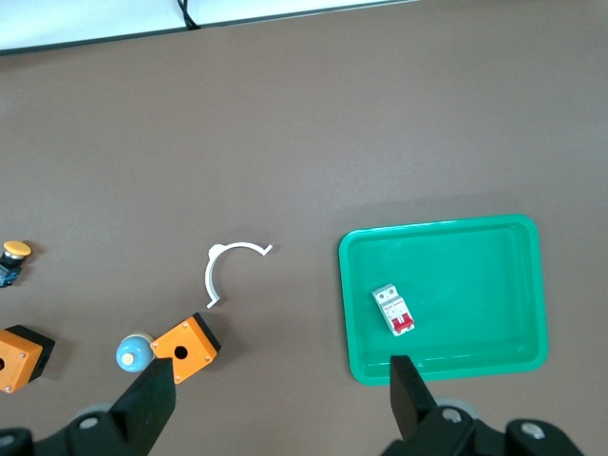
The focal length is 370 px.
Q: How far is the spot at pixel x=371, y=142 from where the picture was taken?
A: 63.3 centimeters
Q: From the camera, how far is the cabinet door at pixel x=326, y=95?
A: I don't see any cabinet door in this image.
Q: Check whether the distance from the camera to the spot at pixel x=571, y=227 is below 130 centimeters. (Y/N)
A: Y
Q: Is the green tray at pixel x=518, y=286 nearer than 120 centimeters to the camera or not? (Y/N)
A: Y
